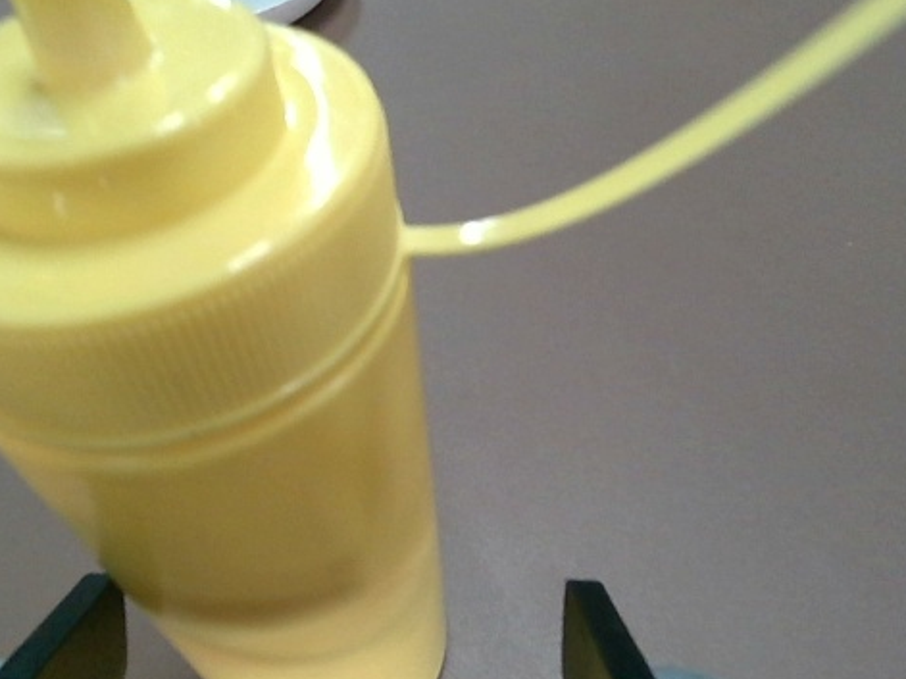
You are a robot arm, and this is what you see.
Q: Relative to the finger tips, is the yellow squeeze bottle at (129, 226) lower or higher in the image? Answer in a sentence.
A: The yellow squeeze bottle at (129, 226) is higher in the image.
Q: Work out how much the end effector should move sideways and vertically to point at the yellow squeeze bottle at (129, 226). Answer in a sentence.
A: Lining the jaws up with the yellow squeeze bottle at (129, 226) requires a translation of 1.8 cm left and 8.0 cm up.
